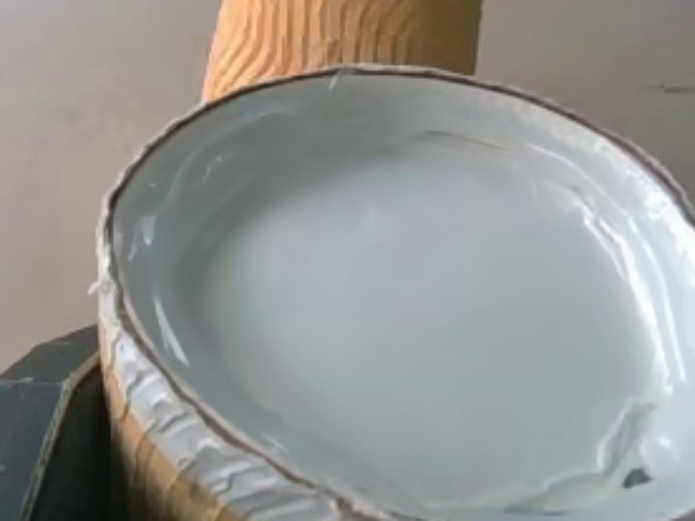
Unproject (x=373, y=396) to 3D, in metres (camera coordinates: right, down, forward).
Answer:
(0.002, 0.010, 0.074)

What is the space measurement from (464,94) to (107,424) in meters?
0.047

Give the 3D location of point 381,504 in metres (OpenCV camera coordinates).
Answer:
(0.002, 0.016, 0.064)

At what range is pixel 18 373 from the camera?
92 millimetres

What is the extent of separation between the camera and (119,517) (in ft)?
0.265

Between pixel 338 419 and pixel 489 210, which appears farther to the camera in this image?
pixel 489 210

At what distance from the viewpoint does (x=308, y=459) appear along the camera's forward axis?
6.7 cm

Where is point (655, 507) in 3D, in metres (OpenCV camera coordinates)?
(0.020, 0.017, 0.067)

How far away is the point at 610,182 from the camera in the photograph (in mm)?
93

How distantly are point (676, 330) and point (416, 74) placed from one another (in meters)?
0.038

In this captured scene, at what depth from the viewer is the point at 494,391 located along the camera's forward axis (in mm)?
76

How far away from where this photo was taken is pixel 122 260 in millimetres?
77

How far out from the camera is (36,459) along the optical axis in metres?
0.077

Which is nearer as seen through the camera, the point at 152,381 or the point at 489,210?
the point at 152,381

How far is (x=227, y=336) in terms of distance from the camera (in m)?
0.076

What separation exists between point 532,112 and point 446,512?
0.046 meters

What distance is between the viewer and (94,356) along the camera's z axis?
93mm

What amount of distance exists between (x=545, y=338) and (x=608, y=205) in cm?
1.8

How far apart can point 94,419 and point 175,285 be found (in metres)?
0.017
